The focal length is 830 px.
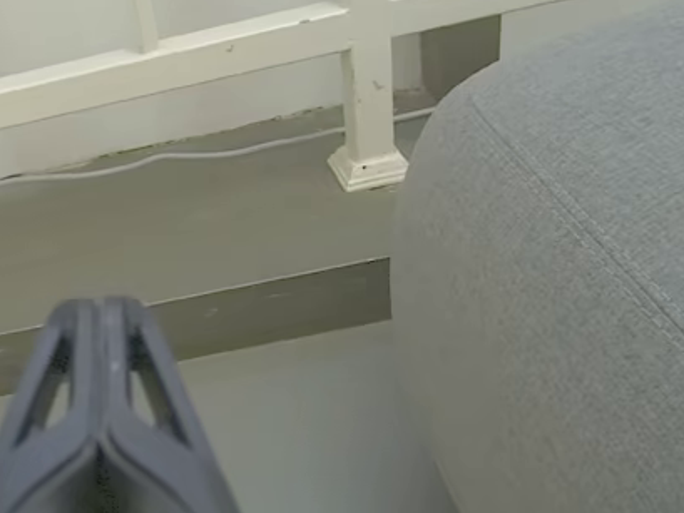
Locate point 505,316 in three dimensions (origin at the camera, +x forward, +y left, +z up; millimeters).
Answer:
(404, -68, -27)

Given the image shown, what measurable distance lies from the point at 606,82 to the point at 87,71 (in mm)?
454

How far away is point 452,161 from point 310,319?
1.071 ft

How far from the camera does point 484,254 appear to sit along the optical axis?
0.424 m

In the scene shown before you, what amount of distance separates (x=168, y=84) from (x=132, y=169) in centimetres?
19.8

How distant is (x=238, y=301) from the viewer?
2.415 ft

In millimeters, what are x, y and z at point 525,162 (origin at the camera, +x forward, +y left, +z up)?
(418, -79, 42)

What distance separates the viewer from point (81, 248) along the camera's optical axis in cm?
79.1

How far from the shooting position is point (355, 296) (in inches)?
30.05

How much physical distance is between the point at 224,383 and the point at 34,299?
19.4 centimetres

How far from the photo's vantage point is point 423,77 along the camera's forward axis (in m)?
1.017

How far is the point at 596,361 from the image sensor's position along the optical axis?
0.343 meters

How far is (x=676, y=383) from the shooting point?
0.307 meters

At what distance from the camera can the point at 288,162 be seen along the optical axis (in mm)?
898

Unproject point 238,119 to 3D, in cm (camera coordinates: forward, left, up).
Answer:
(97.6, 11.8, 16.0)

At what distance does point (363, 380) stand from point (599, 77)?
1.204 feet

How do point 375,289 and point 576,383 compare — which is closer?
point 576,383

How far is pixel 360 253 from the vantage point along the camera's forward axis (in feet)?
2.491

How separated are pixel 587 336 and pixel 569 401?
0.027 m
